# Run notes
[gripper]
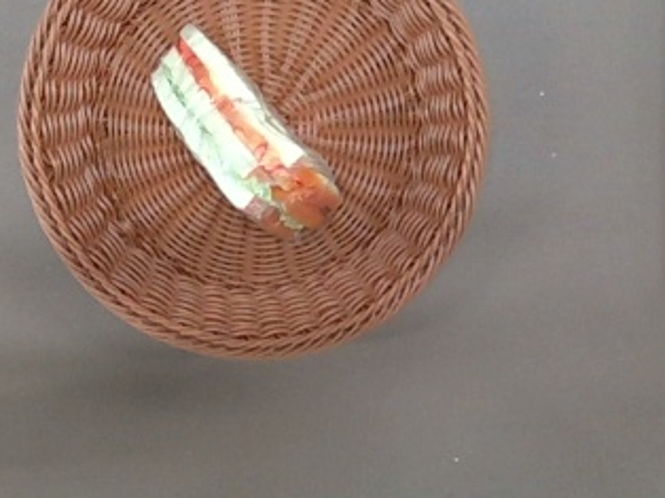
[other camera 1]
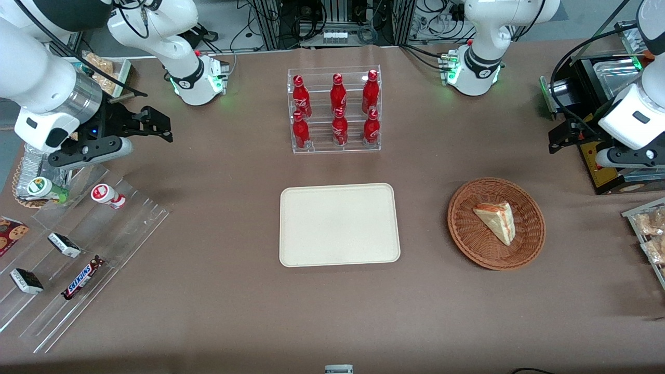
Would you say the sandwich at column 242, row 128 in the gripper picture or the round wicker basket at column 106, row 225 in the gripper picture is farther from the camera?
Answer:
round wicker basket
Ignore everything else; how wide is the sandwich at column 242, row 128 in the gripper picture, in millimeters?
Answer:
49
